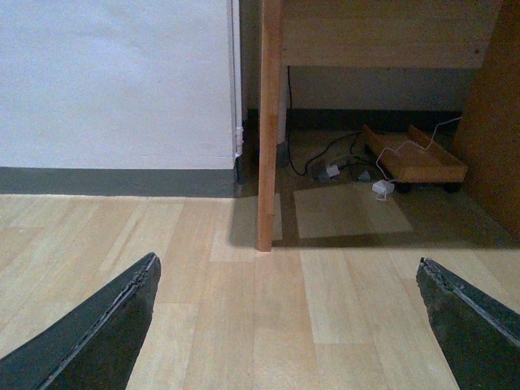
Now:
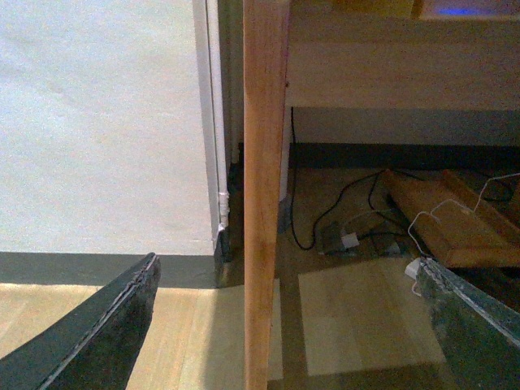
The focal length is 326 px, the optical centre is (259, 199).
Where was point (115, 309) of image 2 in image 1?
on the gripper
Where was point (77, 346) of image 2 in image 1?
on the gripper
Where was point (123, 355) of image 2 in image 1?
on the gripper
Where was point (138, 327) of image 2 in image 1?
on the gripper
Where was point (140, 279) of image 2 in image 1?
on the gripper
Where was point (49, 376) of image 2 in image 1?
on the gripper
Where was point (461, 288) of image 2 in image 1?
on the gripper
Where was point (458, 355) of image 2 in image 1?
on the gripper
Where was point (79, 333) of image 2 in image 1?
on the gripper
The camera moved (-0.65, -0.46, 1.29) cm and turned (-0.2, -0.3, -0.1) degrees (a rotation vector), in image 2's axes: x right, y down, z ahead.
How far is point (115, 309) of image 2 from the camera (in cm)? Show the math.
Match in image 1: it moves with the camera, so can't triangulate
Depth by eye: about 7.6 cm
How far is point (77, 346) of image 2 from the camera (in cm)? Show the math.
Match in image 1: it moves with the camera, so can't triangulate
Depth by eye: about 6.4 cm
